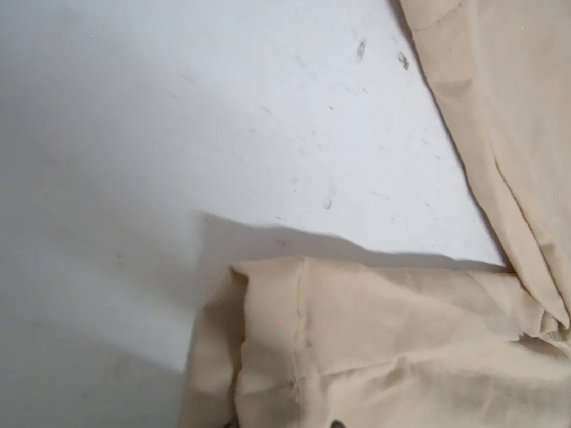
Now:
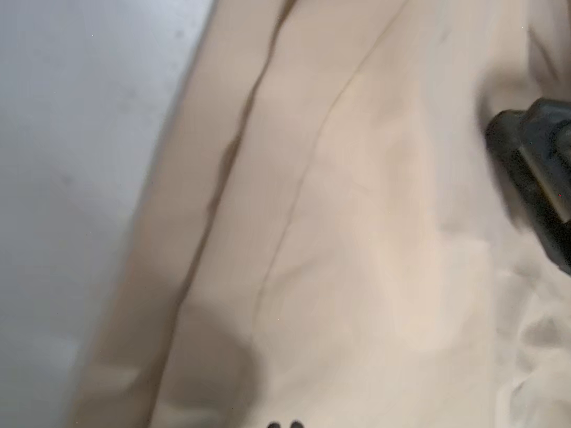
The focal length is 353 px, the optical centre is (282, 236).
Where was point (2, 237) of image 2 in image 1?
out of view
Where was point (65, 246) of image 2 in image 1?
out of view
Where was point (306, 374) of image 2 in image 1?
out of view
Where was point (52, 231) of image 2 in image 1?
out of view
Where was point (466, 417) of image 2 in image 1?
out of view
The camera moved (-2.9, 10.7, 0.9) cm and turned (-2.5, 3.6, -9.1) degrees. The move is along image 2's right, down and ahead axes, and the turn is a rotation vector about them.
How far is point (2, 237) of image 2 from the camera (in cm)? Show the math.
Same point in image 1: out of view, so can't triangulate
Depth by eye ≈ 6.3 cm
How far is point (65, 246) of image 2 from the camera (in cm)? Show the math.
Same point in image 1: out of view, so can't triangulate
Depth by eye ≈ 7.0 cm
